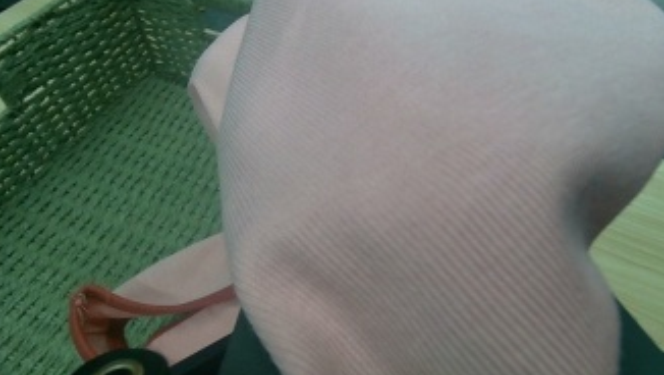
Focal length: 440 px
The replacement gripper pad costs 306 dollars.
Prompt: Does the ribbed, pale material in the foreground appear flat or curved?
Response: It appears curved.

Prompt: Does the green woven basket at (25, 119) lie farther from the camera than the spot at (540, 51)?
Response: yes

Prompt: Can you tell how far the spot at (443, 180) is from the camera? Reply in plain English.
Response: Looking through the camera, the spot at (443, 180) is about 59mm away.

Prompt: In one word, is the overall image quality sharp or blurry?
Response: Blurry

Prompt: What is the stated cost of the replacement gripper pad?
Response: The replacement gripper pad costs 306 dollars.

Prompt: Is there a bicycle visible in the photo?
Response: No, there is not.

